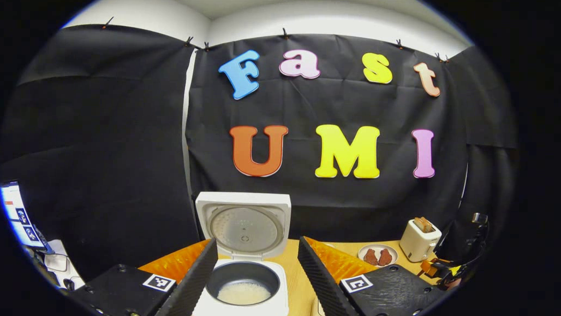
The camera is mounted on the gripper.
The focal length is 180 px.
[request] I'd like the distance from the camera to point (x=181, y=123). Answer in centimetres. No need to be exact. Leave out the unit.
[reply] 88
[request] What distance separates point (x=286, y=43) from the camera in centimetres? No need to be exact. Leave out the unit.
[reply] 83
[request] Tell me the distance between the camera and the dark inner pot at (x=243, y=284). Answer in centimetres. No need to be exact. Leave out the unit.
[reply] 37
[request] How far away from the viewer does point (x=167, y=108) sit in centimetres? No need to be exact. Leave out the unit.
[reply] 77
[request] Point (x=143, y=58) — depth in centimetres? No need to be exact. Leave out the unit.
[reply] 54
